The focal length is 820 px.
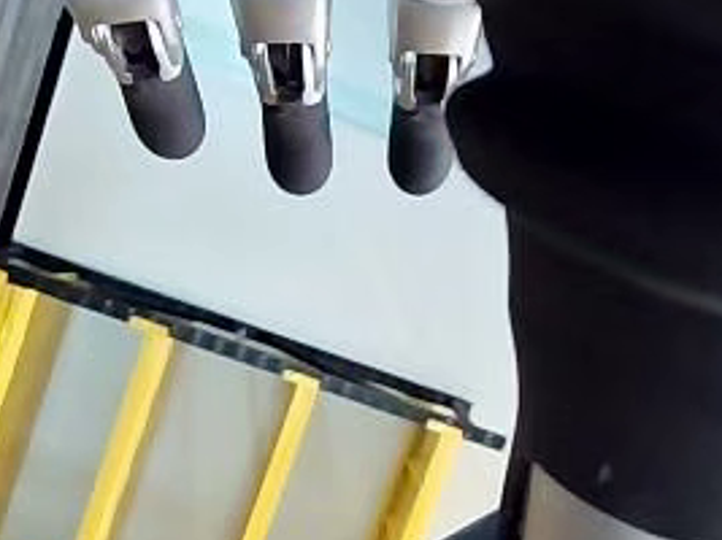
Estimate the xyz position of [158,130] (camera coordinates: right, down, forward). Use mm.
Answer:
(-45, -31, 195)

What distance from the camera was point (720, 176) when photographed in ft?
0.187

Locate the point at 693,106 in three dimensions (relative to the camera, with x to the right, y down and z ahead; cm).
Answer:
(2.4, -1.2, 5.7)

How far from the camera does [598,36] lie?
2.28 inches

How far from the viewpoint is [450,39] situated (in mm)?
151

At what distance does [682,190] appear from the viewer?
0.190 ft

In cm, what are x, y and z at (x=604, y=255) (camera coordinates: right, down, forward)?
(1.9, -0.1, 6.2)

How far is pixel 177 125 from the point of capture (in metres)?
0.193

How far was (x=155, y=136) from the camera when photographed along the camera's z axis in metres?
0.197

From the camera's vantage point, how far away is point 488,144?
0.067 m

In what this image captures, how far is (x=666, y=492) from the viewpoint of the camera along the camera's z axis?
0.235ft

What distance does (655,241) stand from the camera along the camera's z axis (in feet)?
0.195
